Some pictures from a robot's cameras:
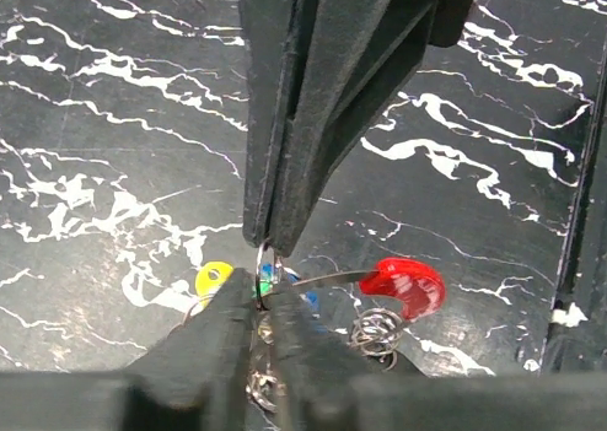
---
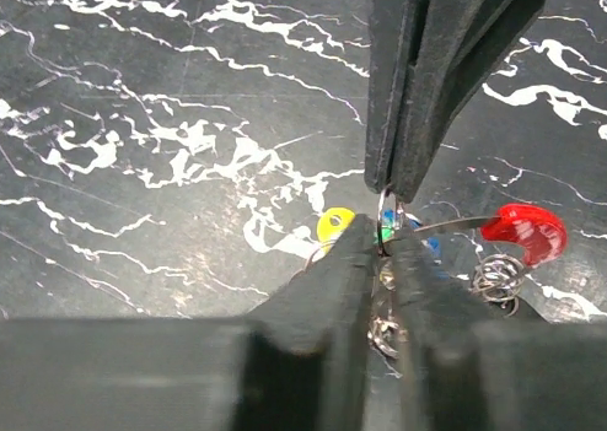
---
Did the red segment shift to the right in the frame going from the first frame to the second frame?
yes

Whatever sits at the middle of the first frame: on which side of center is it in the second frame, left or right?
right

